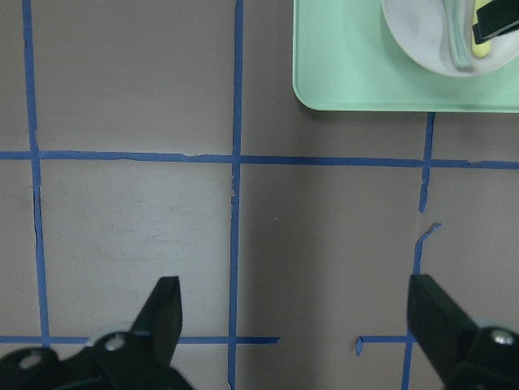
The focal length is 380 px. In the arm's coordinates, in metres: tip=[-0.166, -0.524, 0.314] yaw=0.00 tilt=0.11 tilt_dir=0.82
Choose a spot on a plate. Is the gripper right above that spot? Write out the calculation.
Plate: pixel (417, 24)
Going straight down, the gripper lands at: (262, 193)
Gap right in the picture ≈ 0.182 m
Gap up in the picture ≈ 0.195 m
Picture right, in the arm's axes = (cos(yaw), sin(yaw)) = (cos(0.00), sin(0.00)) = (1.000, 0.000)
Picture up, in the arm's axes = (-sin(yaw), cos(yaw)) = (0.000, 1.000)
Move = gap right × picture right + gap up × picture up = 0.182 × (1.000, 0.000) + 0.195 × (0.000, 1.000) = (0.182, 0.195) m
Target = tip + move = (-0.166, -0.524) + (0.182, 0.195) = (0.016, -0.329) m
Distance to move = √(0.182² + 0.195²) = 0.267 m
Lined up (within 0.02 m)? 0.267 ≥ 0.02, so no
